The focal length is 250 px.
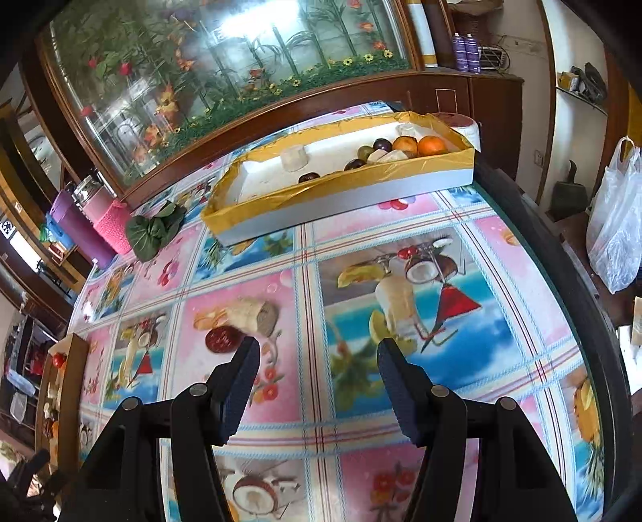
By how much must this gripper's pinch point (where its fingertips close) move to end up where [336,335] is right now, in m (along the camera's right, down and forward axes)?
(0.012, 0.004, 0.036)

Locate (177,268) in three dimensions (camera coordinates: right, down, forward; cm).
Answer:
(-18.0, -1.1, 28.2)

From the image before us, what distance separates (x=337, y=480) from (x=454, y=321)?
123mm

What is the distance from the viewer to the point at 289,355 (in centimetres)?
16.7

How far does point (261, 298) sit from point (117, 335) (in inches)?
9.39

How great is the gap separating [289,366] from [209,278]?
0.14 metres

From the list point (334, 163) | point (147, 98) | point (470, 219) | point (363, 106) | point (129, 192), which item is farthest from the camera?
point (129, 192)

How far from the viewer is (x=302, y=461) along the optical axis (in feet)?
0.39

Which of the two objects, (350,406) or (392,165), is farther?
(392,165)

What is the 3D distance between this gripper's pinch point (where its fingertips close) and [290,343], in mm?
49

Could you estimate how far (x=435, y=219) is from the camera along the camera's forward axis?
19.9 centimetres

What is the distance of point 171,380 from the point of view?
0.18 meters

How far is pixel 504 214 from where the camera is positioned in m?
0.18

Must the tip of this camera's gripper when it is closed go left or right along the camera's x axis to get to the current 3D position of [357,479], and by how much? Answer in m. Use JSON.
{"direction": "right", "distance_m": 0.021}

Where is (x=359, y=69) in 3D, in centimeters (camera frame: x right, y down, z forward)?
(20.3, -99.6, 85.6)

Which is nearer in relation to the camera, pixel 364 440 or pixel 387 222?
pixel 364 440

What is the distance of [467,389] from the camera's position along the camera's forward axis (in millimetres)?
114

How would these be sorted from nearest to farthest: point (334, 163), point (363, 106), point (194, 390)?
point (194, 390), point (334, 163), point (363, 106)

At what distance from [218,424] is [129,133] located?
1575 millimetres

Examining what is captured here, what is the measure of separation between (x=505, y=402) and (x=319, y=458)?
106 millimetres

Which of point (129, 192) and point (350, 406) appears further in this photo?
point (129, 192)

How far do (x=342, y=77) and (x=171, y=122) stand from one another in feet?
2.93

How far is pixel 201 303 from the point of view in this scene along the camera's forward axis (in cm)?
22.8

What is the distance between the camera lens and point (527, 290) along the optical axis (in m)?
0.13

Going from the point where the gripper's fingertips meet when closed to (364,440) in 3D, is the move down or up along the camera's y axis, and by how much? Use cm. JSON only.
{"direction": "down", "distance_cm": 5.7}

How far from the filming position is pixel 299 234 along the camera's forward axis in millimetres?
243

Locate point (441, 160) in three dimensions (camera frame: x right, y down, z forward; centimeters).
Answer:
(11.5, -10.8, 19.0)
